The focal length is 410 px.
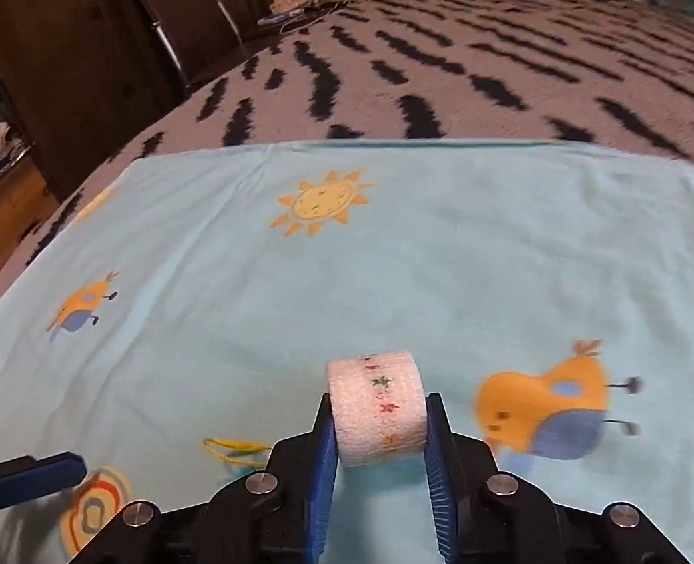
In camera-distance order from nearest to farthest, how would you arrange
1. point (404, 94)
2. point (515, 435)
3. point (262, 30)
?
point (515, 435), point (404, 94), point (262, 30)

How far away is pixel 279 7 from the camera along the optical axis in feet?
4.668

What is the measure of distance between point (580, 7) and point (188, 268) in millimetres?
951

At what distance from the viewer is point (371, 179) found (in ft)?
0.831

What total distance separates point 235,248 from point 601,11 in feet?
2.955

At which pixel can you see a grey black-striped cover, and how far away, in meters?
(511, 68), 0.375 meters

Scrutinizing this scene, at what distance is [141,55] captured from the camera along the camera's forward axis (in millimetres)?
1047

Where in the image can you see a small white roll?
(377, 413)

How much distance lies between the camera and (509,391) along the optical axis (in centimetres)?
13.2

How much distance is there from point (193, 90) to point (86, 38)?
1.329 ft

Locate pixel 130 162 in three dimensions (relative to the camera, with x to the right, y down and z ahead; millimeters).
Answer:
(-256, -143, 422)

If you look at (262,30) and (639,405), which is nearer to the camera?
(639,405)

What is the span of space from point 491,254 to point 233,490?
0.152 meters

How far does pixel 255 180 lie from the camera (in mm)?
293

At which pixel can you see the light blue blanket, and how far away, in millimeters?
(511,242), 184 millimeters

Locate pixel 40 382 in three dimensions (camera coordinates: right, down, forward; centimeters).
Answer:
(-19.4, 5.9, 19.9)

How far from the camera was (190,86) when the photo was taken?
3.655 feet

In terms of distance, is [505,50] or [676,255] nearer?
[676,255]

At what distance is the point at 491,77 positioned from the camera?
364mm

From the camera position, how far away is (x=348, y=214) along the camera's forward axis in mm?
232
